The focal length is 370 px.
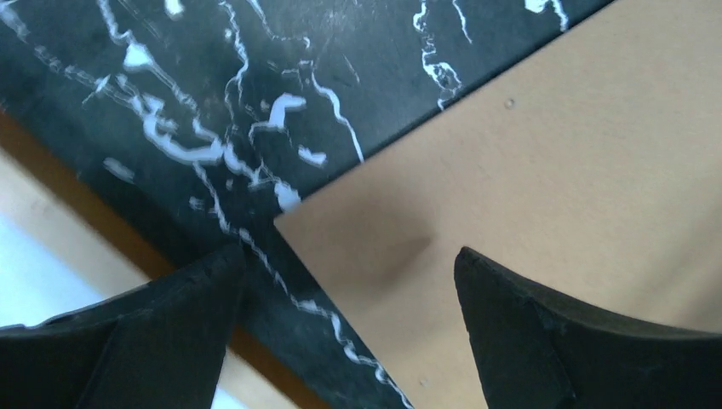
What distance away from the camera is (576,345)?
0.07 m

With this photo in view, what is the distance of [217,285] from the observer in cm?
11.9

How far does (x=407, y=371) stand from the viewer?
191mm

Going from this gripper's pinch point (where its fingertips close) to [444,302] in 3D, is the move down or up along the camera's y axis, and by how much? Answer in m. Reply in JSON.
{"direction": "down", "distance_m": 0.029}

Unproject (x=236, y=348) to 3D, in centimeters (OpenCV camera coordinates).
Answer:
(-5.0, 5.9, 15.4)

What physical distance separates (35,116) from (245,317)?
4.15 inches

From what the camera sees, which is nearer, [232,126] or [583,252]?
[232,126]

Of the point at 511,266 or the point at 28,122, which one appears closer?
the point at 28,122

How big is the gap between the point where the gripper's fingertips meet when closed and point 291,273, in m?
0.03

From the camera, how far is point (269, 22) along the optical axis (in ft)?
0.42

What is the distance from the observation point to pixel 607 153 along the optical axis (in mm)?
178

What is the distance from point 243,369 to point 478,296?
10.2cm

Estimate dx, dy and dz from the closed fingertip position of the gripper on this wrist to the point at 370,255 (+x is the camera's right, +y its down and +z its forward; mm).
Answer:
(10, 3, 16)

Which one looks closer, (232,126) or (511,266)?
(232,126)

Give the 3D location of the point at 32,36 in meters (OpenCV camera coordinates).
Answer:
(-0.100, -0.053, 0.113)

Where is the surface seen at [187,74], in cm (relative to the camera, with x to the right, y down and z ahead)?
(-5.8, -4.6, 12.6)

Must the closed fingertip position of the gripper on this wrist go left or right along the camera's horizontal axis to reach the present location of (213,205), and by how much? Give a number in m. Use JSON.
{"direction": "left", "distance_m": 0.052}

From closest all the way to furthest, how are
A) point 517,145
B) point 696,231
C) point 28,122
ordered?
point 28,122
point 517,145
point 696,231

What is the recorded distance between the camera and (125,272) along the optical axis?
0.455ft

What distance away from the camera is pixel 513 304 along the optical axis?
9.5 centimetres

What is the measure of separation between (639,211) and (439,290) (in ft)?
0.39

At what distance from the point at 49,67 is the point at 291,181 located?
3.38 inches

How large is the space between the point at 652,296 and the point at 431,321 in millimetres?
147

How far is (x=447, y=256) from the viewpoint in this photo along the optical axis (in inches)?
6.86

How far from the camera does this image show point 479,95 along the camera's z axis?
15.3cm

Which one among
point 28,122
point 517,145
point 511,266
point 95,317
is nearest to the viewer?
point 95,317

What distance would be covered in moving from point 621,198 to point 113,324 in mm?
223
